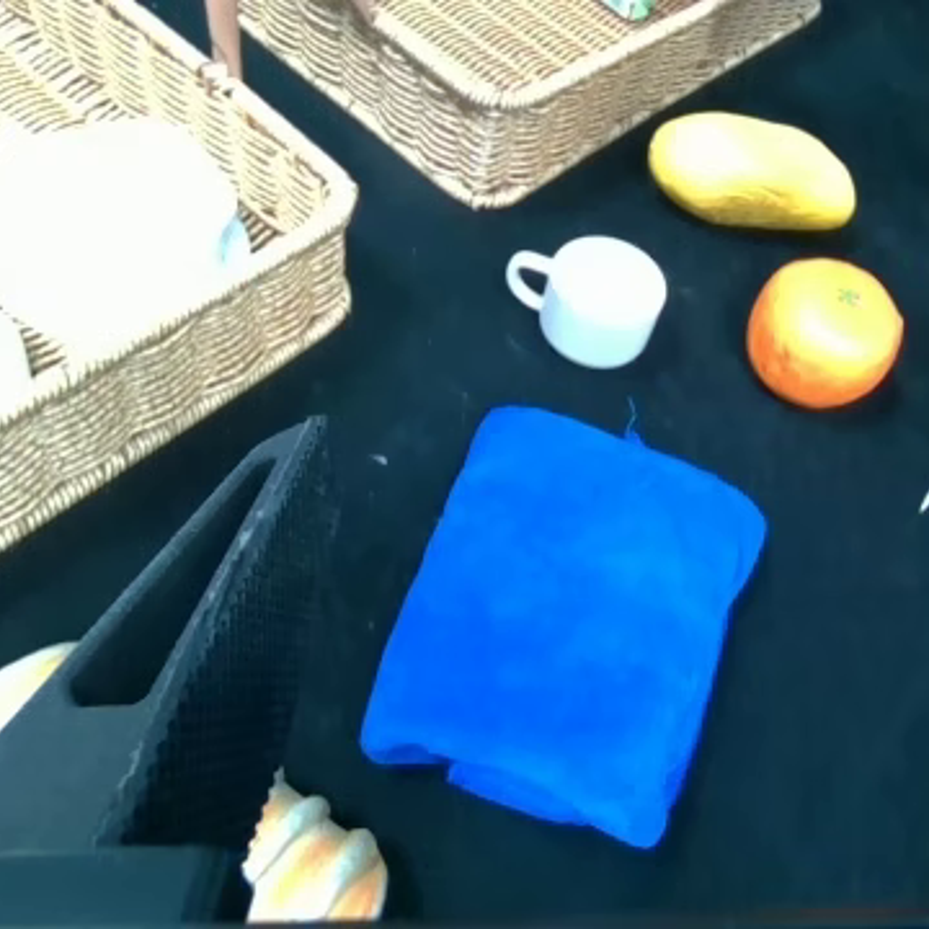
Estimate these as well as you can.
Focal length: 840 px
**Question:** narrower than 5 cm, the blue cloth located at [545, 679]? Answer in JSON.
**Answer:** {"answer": false}

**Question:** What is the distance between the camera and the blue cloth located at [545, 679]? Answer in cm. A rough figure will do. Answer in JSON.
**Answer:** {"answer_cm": 28}

